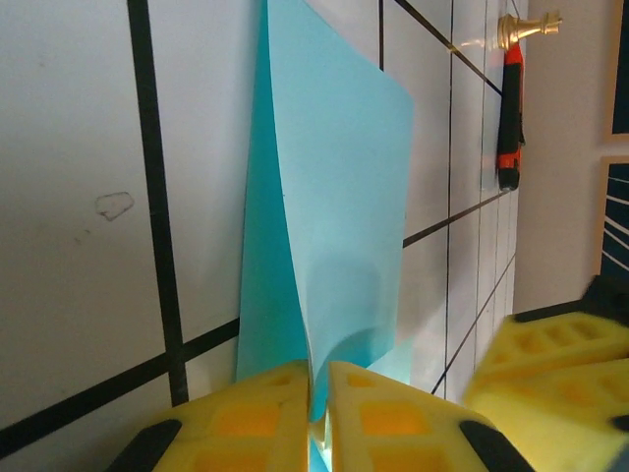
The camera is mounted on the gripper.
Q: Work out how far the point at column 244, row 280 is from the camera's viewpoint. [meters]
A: Approximately 0.089 meters.
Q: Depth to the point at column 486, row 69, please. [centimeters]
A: Approximately 31.0 centimeters.
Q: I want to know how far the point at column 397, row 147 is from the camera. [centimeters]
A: Approximately 16.0 centimeters.
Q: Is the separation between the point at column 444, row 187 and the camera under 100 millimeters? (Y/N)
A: N.
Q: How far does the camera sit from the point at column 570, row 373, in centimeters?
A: Approximately 12.5 centimeters.
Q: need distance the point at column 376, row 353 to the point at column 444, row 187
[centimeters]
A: Approximately 11.5 centimeters.
